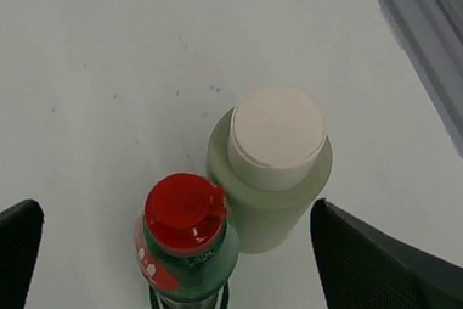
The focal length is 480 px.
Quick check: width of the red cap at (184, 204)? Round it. 3 cm
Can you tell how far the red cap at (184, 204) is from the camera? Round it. 17 cm
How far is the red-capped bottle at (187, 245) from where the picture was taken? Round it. 17 cm
